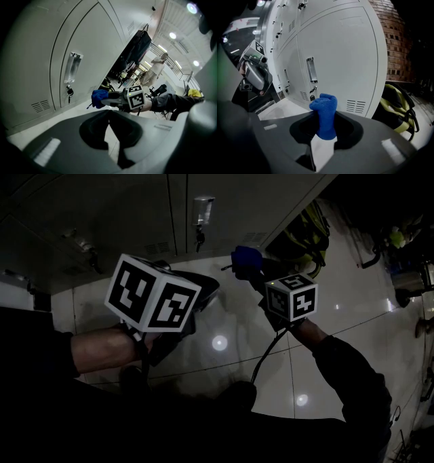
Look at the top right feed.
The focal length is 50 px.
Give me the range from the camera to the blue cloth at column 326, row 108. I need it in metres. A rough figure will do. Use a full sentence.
The depth of the blue cloth at column 326, row 108 is 0.08 m.
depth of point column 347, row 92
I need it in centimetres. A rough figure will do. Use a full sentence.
From where the picture was taken, point column 347, row 92 is about 17 cm away.
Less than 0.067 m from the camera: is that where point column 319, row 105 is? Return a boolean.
false
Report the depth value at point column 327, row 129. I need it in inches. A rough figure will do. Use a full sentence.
Point column 327, row 129 appears at a camera distance of 3 in.
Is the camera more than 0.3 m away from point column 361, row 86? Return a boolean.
false
